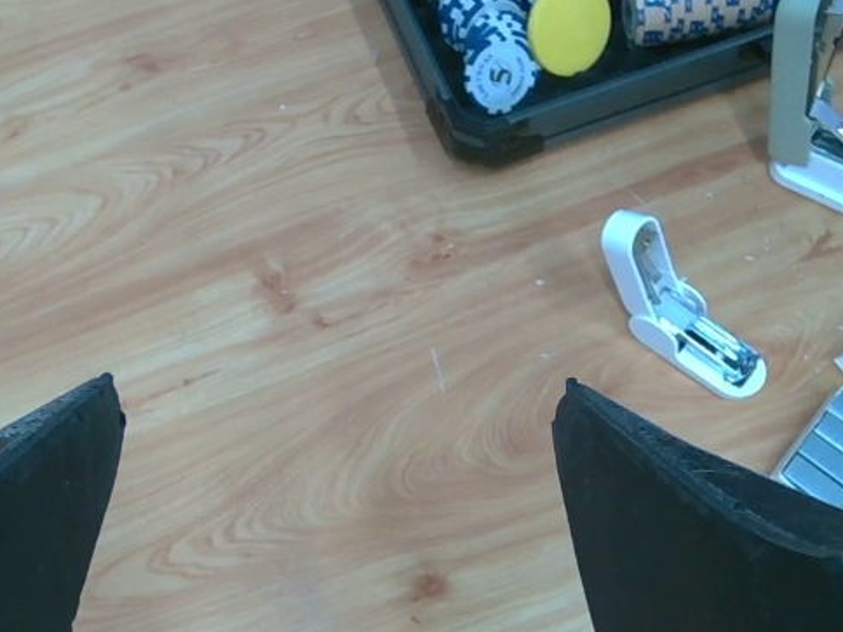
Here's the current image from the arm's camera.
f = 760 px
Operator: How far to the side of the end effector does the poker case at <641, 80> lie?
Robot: right by 150 mm
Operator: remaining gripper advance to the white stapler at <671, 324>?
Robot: approximately 138 mm
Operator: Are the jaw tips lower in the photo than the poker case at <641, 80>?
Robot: yes
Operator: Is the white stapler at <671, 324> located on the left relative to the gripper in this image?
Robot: no
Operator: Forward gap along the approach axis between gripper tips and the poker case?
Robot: approximately 247 mm
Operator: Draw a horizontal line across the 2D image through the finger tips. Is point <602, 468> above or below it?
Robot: below
